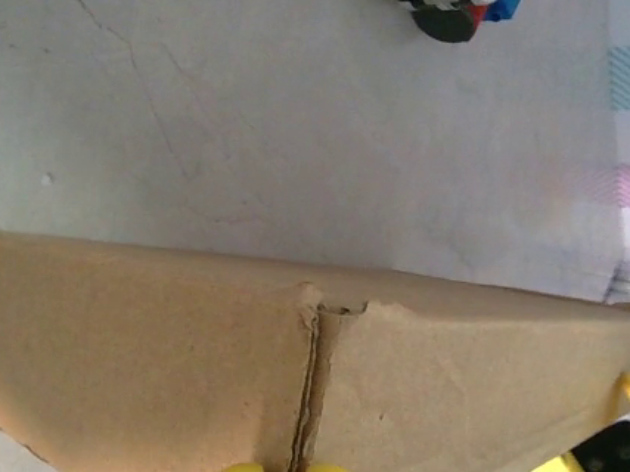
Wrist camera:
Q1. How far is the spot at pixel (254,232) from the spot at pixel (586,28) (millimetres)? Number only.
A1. 467

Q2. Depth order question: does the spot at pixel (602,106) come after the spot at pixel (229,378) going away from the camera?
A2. yep

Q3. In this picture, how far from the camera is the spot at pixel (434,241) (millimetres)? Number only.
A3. 440

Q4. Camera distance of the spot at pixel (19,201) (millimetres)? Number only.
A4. 200

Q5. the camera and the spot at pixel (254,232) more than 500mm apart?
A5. nope

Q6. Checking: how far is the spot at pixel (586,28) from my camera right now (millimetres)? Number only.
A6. 595

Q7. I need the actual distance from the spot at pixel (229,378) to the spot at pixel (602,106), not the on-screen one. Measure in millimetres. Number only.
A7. 700

